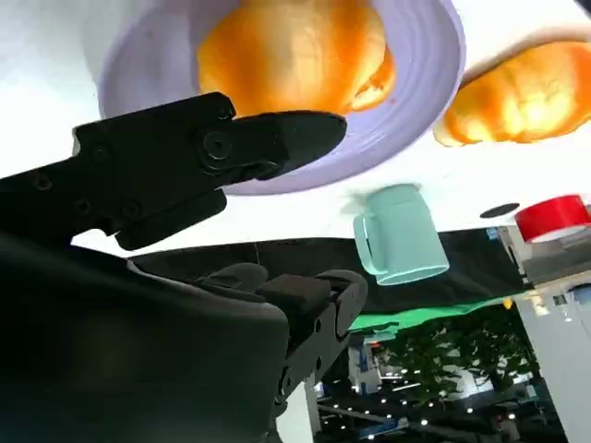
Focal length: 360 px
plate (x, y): 425,101
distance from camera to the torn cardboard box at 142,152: not found
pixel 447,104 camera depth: 21.7 cm
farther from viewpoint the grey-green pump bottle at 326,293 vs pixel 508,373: not found
